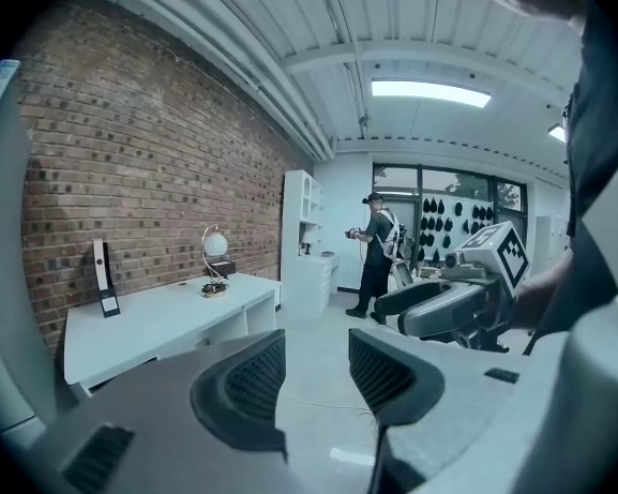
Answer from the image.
How far does the camera sit from the spot at (455,243)?
[1] 1.5 m
[2] 3.8 m
[3] 2.4 m
3
The spot at (312,319) or the spot at (379,190): which one is farther away from the camera?
[1] the spot at (379,190)
[2] the spot at (312,319)
1
Can you tell how far the spot at (442,191) is from the camera?
[1] 2.5 m
[2] 1.5 m
1
